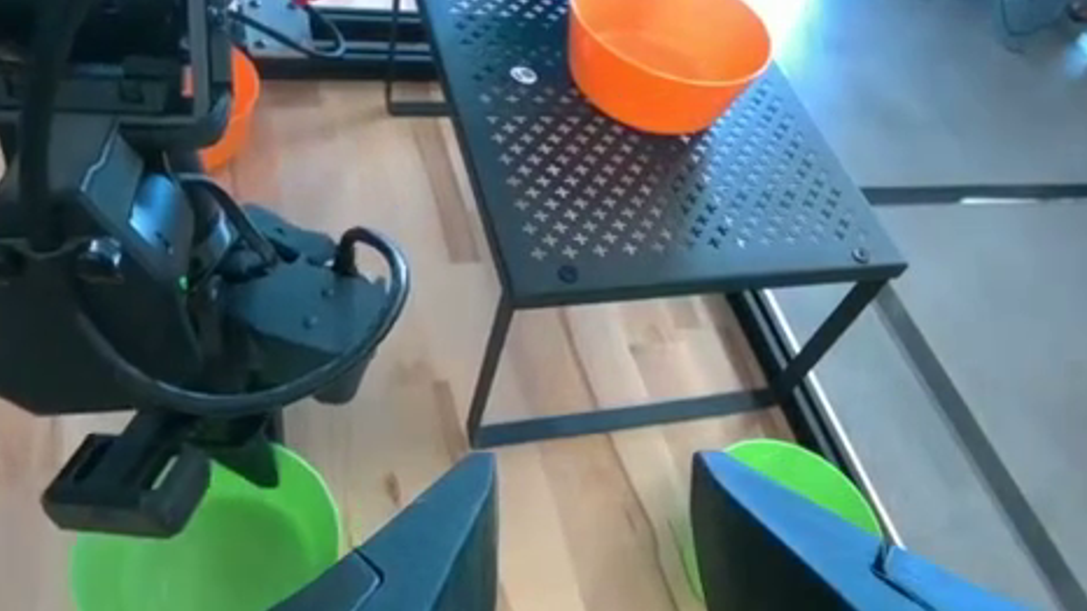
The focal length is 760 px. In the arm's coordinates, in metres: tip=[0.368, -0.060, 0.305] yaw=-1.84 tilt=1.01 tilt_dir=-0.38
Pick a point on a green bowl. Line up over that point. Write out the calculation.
Green bowl: pixel (166, 593)
Going straight down, the gripper lands: below the picture
Gap right in the picture ≈ -0.148 m
Gap up in the picture ≈ 0.081 m
Picture right, in the arm's axes = (cos(yaw), sin(yaw)) = (cos(-1.84), sin(-1.84)) = (-0.266, -0.964)
Picture up, in the arm's axes = (-sin(yaw), cos(yaw)) = (0.964, -0.266)
Move = gap right × picture right + gap up × picture up = -0.148 × (-0.266, -0.964) + 0.081 × (0.964, -0.266) = (0.117, 0.121) m
Target = tip + move = (0.368, -0.060) + (0.117, 0.121) = (0.485, 0.061) m
Length of the move = √(0.117² + 0.121²) = 0.168 m
Lined up to begin with (within 0.02 m)? 0.168 ≥ 0.02, so no
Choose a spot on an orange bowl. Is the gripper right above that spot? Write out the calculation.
Orange bowl: pixel (670, 40)
Going straight down, the gripper lands: below the picture
Gap right in the picture ≈ 0.093 m
Gap up in the picture ≈ 0.387 m
Picture right, in the arm's axes = (cos(yaw), sin(yaw)) = (cos(-1.84), sin(-1.84)) = (-0.266, -0.964)
Picture up, in the arm's axes = (-sin(yaw), cos(yaw)) = (0.964, -0.266)
Move = gap right × picture right + gap up × picture up = 0.093 × (-0.266, -0.964) + 0.387 × (0.964, -0.266) = (0.348, -0.193) m
Target = tip + move = (0.368, -0.060) + (0.348, -0.193) = (0.716, -0.253) m
Length of the move = √(0.348² + (-0.193)²) = 0.398 m
Lined up (within 0.02 m)? 0.398 ≥ 0.02, so no
